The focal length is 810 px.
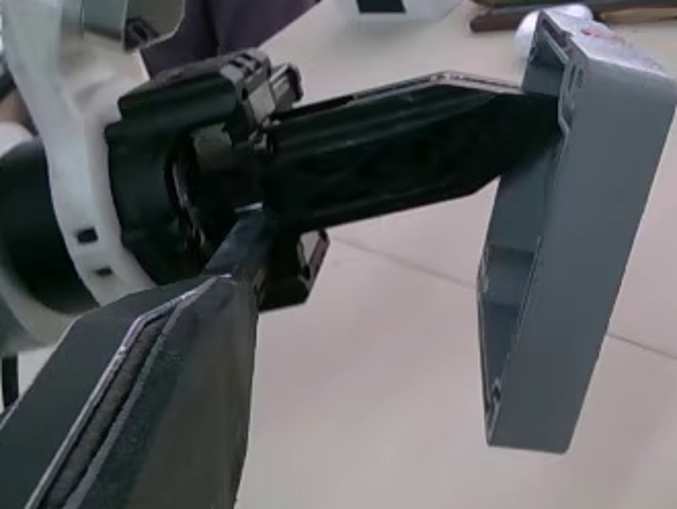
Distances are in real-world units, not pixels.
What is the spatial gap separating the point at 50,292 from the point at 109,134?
0.149 ft

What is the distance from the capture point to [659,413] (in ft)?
0.95

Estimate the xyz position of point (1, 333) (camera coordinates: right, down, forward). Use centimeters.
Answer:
(-8.4, 2.0, 21.3)

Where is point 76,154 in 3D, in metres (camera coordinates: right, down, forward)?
(-0.056, -0.021, 0.182)

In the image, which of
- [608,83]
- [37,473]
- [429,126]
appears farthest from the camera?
[429,126]

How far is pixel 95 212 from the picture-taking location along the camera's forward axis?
18.1 centimetres

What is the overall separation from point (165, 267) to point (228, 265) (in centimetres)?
2.7

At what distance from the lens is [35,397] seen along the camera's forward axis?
0.07 m

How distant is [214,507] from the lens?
82mm

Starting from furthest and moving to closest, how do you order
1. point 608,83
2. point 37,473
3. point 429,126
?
point 429,126, point 608,83, point 37,473

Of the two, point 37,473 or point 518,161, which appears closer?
point 37,473

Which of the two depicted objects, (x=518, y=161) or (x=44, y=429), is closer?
(x=44, y=429)

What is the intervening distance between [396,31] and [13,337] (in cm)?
60.1

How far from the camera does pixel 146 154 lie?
0.18 meters

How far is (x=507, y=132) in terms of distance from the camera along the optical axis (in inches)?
7.08

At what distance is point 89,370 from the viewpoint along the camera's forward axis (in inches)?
2.88

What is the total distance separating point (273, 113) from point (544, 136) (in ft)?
0.21

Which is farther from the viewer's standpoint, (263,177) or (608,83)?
(263,177)

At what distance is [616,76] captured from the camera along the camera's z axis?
0.447ft

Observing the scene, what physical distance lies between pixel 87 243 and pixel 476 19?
20.99 inches

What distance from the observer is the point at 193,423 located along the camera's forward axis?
76 millimetres

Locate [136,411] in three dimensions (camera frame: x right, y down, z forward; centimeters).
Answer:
(-1.7, 1.3, 7.0)

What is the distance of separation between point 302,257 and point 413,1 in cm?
55.2
